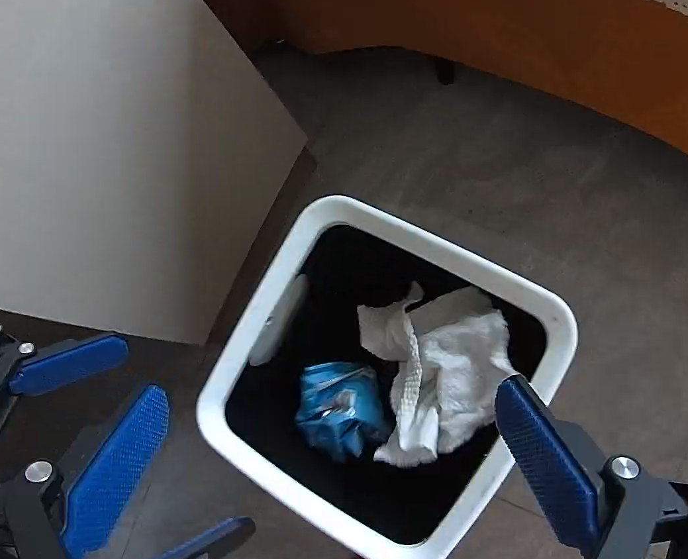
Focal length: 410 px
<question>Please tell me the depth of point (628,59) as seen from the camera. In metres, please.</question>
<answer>About 0.294 metres.</answer>
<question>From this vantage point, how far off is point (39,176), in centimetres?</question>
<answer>24.1 centimetres from the camera.</answer>
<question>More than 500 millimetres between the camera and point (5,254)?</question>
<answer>No.</answer>
